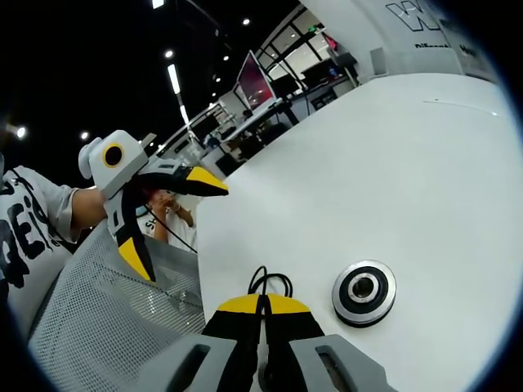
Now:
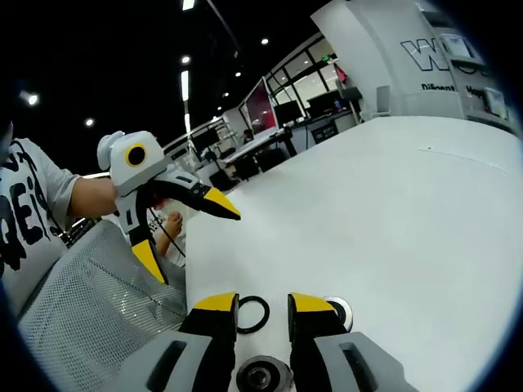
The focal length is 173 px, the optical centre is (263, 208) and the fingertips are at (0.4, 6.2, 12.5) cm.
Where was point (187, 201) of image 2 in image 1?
[174, 187]
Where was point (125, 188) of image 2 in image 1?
[110, 190]
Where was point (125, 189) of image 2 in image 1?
[110, 190]
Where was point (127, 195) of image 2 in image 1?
[113, 197]
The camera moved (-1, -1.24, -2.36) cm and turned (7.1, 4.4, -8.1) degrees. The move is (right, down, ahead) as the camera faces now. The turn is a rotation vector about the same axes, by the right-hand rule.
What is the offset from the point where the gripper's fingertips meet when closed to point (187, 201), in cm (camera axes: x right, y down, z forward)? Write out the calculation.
Match in image 1: (174, 187)
Lens distortion: too large to triangulate
Depth ~ 20.1 cm
Right of the camera ~ -9.5 cm
Down from the camera ~ -0.9 cm
From the fingertips = (right, down, depth) - fingertips = (-9.5, -0.9, 20.1) - (0.4, 6.2, 12.5) = (-9.9, -7.1, 7.6) cm
Is that point where the fingertips would close? no
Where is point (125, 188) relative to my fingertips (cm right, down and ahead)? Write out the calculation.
Match in image 1: (110, 190)
Lens distortion: too large to triangulate
Depth ~ 16.1 cm
Right of the camera ~ -16.9 cm
Down from the camera ~ -2.5 cm
From the fingertips = (right, down, depth) - fingertips = (-16.9, -2.5, 16.1) - (0.4, 6.2, 12.5) = (-17.3, -8.7, 3.6) cm
Is that point where the fingertips would close? no
